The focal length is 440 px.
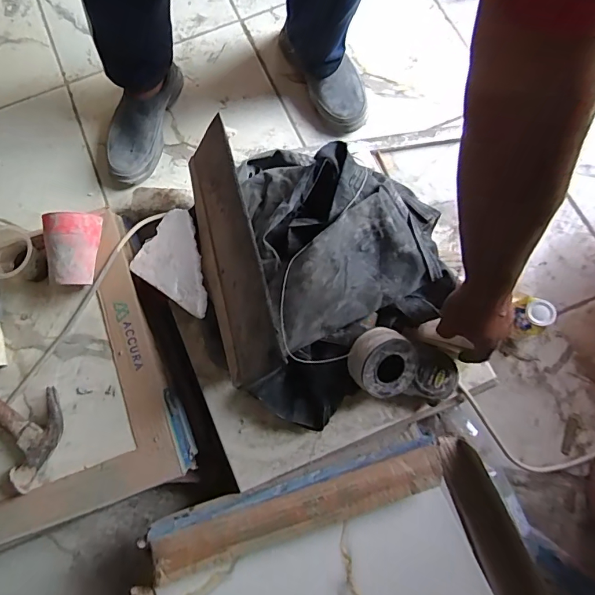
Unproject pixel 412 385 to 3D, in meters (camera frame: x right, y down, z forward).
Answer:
(0.148, 0.114, 0.639)

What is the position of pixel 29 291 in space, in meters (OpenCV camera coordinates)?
(-0.400, -0.011, 0.597)

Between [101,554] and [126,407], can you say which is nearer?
[126,407]

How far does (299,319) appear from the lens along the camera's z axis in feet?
1.86

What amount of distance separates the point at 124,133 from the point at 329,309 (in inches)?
20.51

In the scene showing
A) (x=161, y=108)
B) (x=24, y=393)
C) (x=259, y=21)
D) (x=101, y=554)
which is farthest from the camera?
(x=259, y=21)

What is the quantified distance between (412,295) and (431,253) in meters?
0.07

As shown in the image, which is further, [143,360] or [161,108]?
[161,108]

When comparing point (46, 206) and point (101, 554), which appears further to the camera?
point (46, 206)

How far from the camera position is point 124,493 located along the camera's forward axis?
560 millimetres

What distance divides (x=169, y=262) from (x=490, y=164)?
0.42m

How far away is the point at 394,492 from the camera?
1.951 ft

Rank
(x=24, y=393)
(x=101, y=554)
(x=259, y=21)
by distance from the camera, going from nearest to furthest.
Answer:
(x=24, y=393), (x=101, y=554), (x=259, y=21)

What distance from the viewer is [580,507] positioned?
0.77m

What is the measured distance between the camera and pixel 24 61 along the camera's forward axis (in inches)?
32.36

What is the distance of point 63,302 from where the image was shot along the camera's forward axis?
601 millimetres

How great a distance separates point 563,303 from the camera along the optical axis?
879mm

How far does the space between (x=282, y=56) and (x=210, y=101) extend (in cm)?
18.4

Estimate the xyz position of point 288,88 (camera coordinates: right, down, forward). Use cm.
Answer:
(-2.4, -43.9, 87.3)

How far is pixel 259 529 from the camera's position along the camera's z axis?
0.58 meters

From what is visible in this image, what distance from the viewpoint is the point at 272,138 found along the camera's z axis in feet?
2.81

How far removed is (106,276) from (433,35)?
86.9 centimetres

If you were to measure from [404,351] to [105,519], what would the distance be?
544 mm
